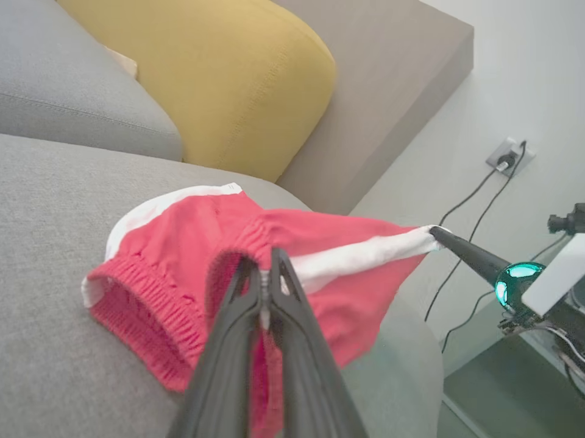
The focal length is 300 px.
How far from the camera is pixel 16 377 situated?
111mm

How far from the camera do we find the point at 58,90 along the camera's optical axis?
428mm

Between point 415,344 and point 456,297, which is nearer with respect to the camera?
point 415,344

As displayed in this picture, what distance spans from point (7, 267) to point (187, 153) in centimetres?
60.9

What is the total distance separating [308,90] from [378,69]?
0.744 feet

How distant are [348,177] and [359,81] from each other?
0.861ft

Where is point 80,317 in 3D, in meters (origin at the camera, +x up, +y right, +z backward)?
(-0.054, -0.116, -0.149)

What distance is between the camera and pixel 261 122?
27.47 inches

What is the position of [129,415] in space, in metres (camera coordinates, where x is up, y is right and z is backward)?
(-0.095, -0.078, -0.130)

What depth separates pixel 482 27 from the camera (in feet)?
3.08

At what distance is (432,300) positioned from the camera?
0.99 metres

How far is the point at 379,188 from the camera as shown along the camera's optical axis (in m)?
1.08

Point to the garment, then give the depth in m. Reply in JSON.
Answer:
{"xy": [177, 243], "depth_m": 0.181}

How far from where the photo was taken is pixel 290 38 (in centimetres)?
63.8

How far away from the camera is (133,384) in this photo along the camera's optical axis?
14.1cm

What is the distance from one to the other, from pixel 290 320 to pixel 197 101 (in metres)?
0.73

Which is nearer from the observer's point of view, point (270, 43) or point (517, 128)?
point (270, 43)

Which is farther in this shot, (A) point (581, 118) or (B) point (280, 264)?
(A) point (581, 118)
